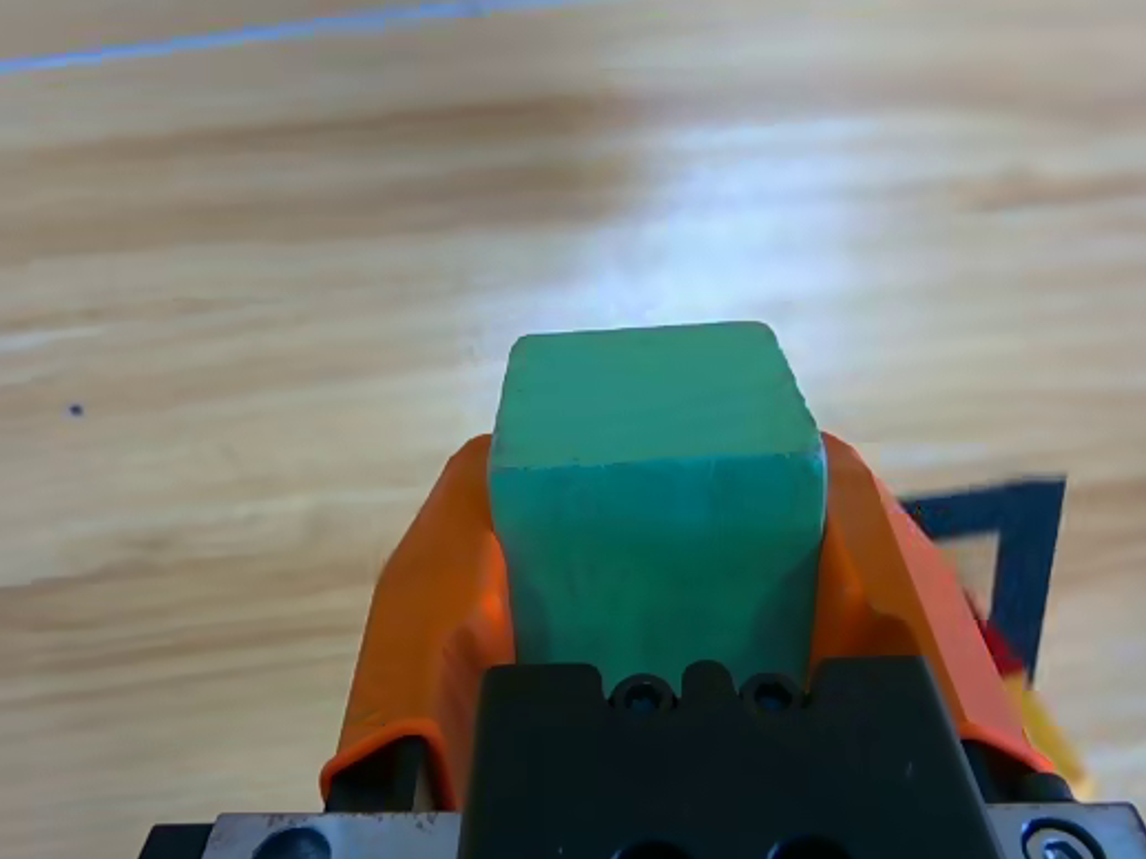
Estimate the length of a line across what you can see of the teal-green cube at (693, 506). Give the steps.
True size ≈ 4.2 cm
Edge pixels: (491, 514), (827, 502)
Size in the image = √((827 - 491)² + (514 - 502)²) = 336 px
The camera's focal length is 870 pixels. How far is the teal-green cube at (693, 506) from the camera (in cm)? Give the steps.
Distance from the camera = focal length × true size / size in the image = 870 × 4.2 / 336 = 10.9 cm
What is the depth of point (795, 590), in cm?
11.5
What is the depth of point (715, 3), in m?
0.209
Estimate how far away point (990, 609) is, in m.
0.296
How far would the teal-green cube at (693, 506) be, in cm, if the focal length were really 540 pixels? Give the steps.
Distance from the camera = focal length × true size / size in the image = 540 × 4.2 / 336 = 6.8 cm
